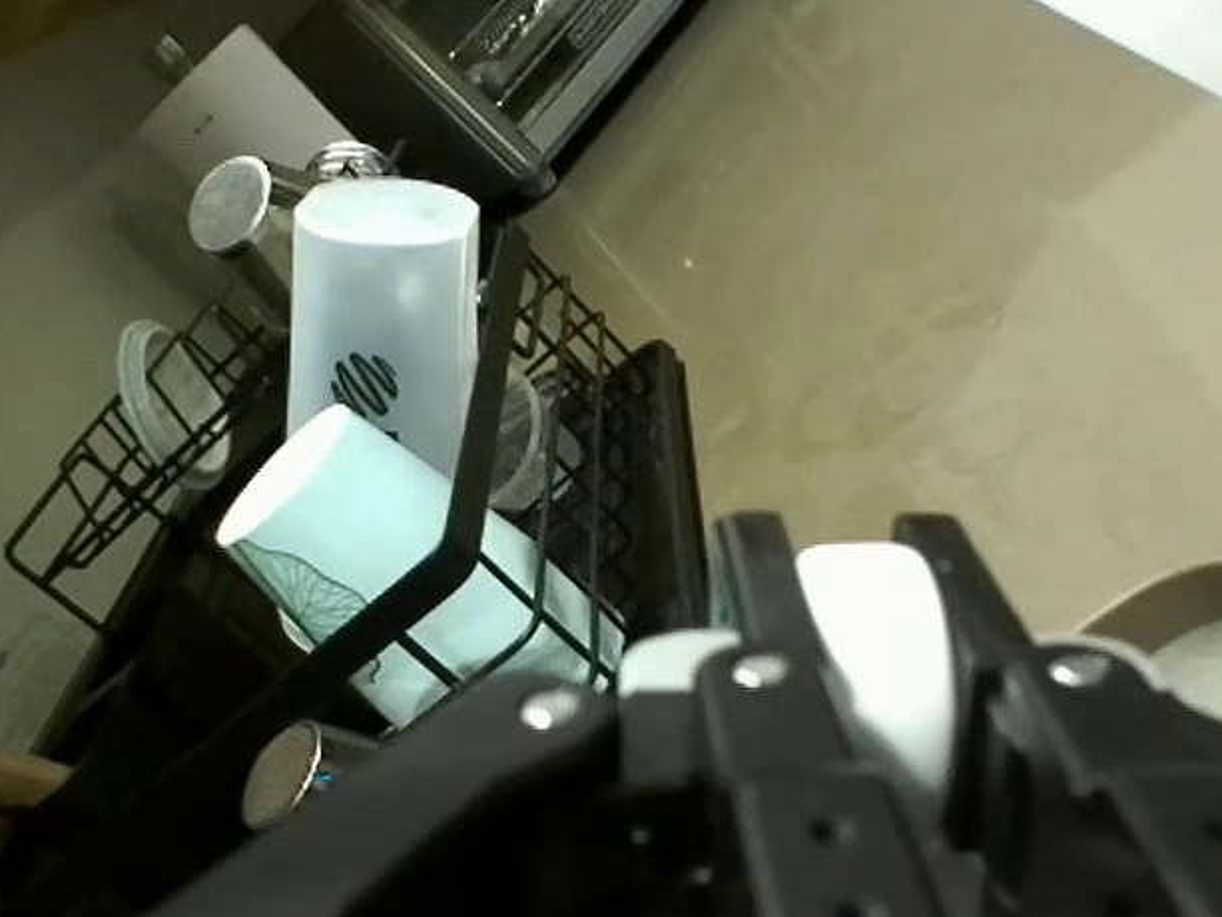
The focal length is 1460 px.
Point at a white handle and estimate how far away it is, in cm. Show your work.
Pixel: (882, 628)
Edges: (853, 543), (944, 792)
Apparent size = √((944 − 853)² + (792 − 543)²) = 265 px
Real size ≈ 2.8 cm
Depth = focal length × real size / apparent size = 1460 × 2.8 / 265 = 15.4 cm
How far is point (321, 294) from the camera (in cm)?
53.7
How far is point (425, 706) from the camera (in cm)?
48.8
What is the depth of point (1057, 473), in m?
0.455
